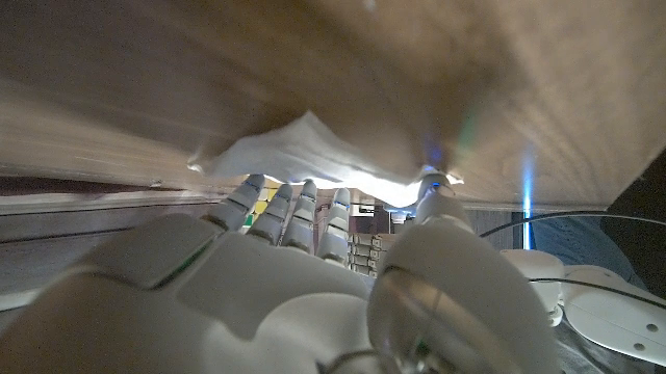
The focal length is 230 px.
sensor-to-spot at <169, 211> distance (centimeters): 61
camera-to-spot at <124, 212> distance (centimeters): 56
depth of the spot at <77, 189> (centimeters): 51
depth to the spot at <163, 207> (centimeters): 60
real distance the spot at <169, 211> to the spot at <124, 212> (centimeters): 9
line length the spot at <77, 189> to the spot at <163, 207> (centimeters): 16
